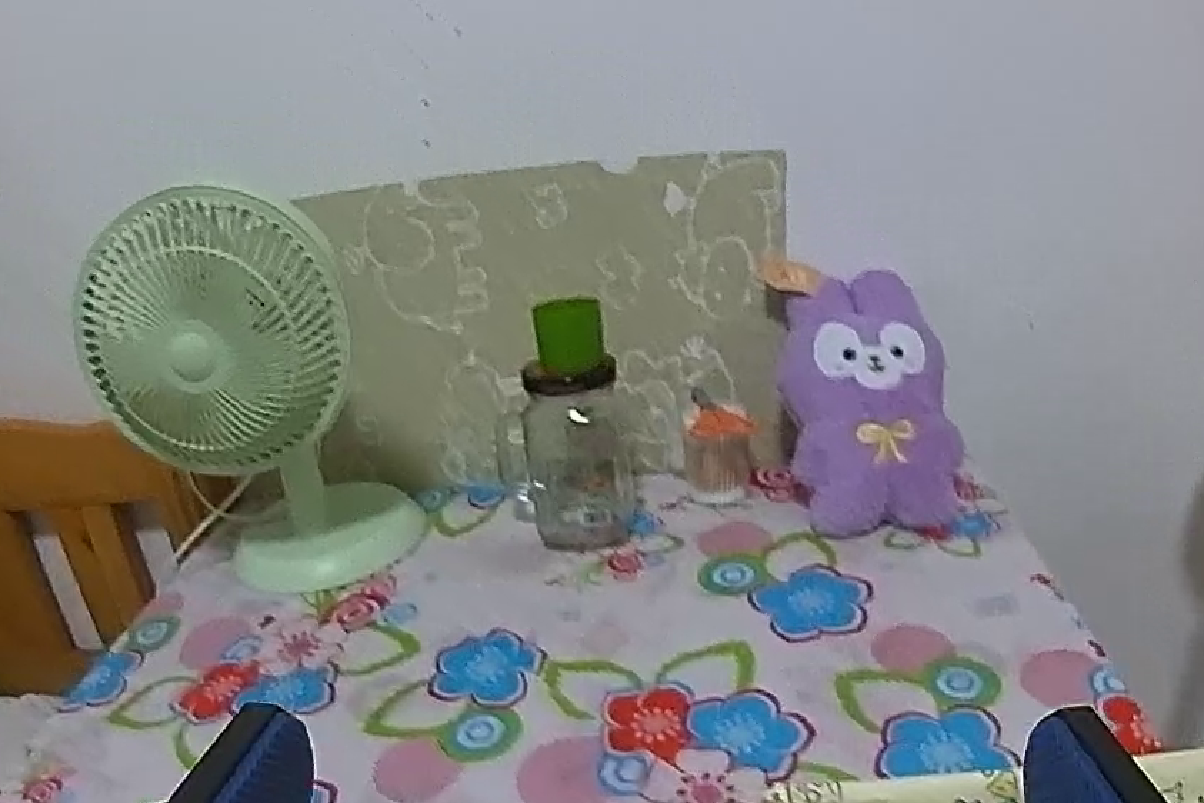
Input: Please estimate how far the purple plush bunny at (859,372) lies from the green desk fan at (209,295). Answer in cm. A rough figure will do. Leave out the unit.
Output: 48
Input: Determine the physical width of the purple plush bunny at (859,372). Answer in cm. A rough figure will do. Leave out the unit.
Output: 12
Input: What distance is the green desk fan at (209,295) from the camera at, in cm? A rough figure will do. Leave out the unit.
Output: 52
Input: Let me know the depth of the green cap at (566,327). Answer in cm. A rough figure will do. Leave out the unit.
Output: 64
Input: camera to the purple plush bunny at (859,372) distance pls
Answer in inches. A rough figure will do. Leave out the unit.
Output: 27
